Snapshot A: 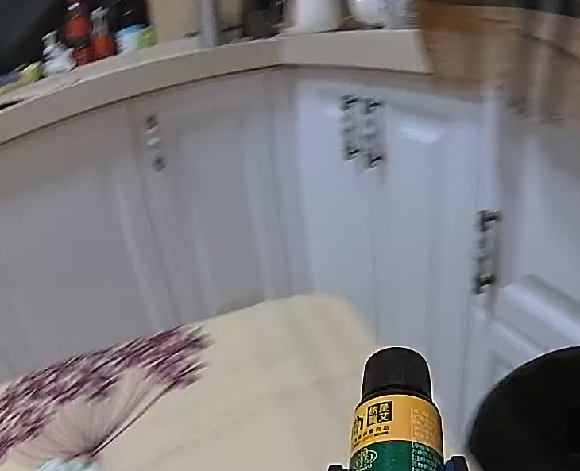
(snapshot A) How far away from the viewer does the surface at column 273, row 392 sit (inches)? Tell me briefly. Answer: It's 10.0 inches away.
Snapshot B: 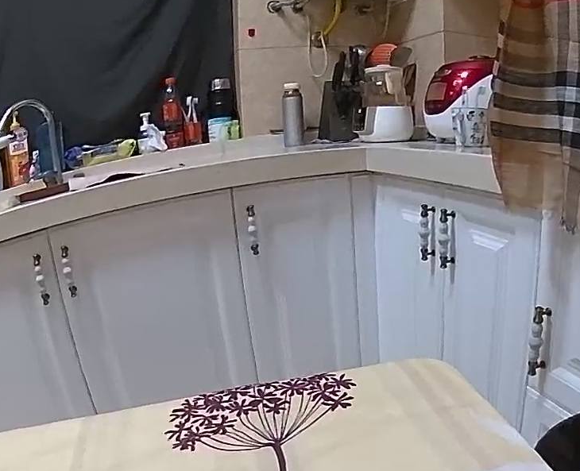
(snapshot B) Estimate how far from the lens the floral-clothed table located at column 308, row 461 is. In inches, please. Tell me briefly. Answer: 12.8 inches or so.
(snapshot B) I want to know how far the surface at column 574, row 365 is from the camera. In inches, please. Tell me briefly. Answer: Its depth is about 24.4 inches.
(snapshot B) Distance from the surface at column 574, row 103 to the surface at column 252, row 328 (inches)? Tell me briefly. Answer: Somewhere around 36.1 inches.
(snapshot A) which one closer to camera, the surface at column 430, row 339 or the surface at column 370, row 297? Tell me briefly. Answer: Should be the surface at column 430, row 339.
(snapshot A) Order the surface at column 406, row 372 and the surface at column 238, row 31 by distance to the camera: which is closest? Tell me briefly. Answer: The surface at column 406, row 372.
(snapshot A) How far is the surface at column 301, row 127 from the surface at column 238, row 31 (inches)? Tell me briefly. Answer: Roughly 23.2 inches.
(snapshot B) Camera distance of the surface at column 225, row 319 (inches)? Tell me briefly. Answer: 46.7 inches, roughly.
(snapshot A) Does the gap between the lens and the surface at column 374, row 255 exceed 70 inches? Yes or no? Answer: No.
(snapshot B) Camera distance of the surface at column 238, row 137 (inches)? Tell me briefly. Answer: Somewhere near 66.0 inches.
